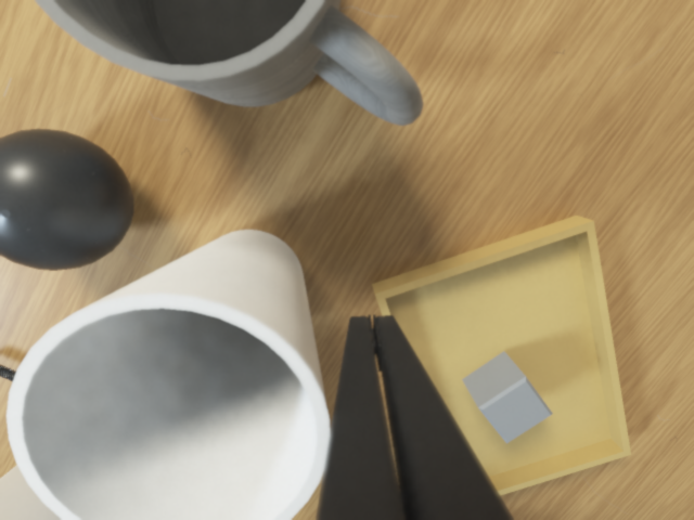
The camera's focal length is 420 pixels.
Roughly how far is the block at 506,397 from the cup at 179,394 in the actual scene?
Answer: About 5 inches.
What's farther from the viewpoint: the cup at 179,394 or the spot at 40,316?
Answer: The spot at 40,316.
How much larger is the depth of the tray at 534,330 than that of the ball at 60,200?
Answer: About 3 inches.
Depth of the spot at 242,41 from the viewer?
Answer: About 6 inches.
